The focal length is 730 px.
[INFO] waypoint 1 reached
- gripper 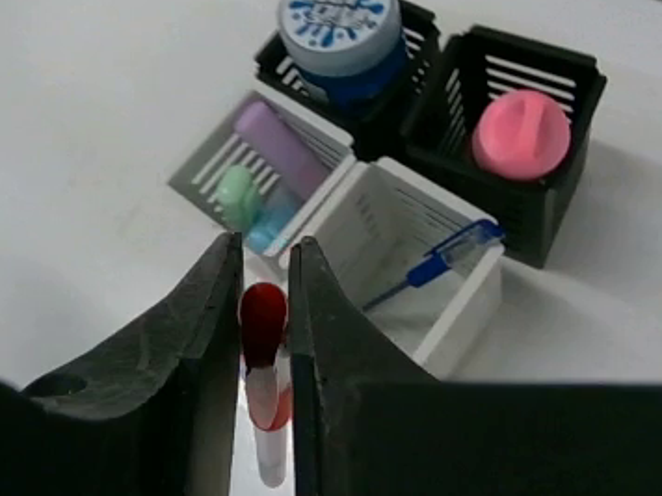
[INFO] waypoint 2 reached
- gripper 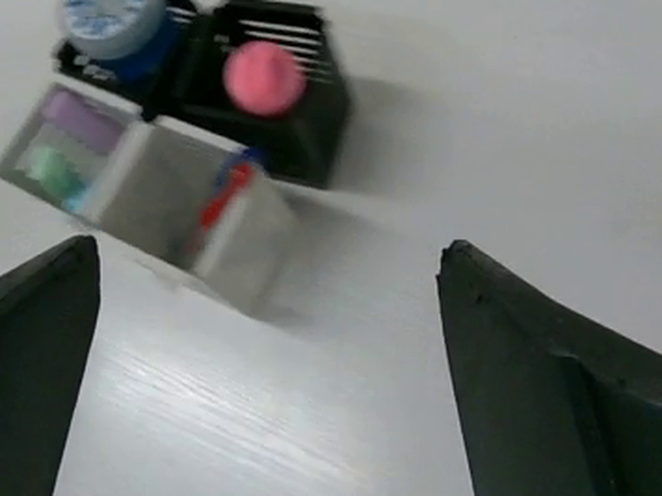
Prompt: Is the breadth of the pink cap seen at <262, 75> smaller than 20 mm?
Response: No

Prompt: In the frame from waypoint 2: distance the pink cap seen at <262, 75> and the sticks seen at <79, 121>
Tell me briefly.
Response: About 146 mm apart.

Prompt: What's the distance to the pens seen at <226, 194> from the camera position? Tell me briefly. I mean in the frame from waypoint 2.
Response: 434 mm.

